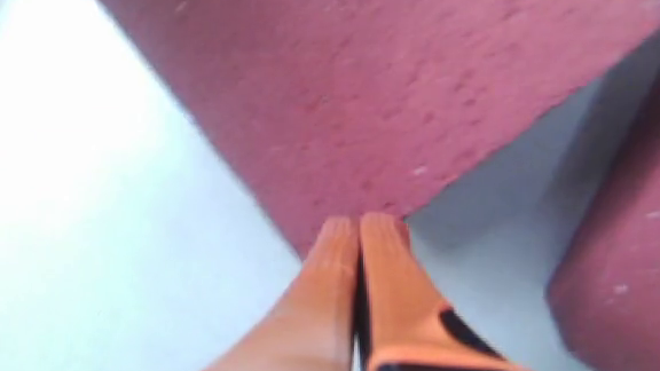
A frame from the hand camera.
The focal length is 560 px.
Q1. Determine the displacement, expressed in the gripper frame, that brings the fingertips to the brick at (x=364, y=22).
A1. Should be 0.1 centimetres to the right, 4.5 centimetres up and 2.6 centimetres forward.

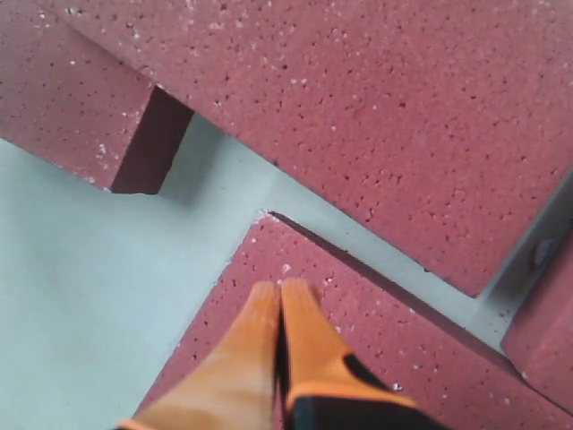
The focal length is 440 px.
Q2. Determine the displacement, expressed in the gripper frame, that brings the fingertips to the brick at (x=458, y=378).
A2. Should be 7.2 centimetres to the right, 6.2 centimetres down and 4.3 centimetres forward.

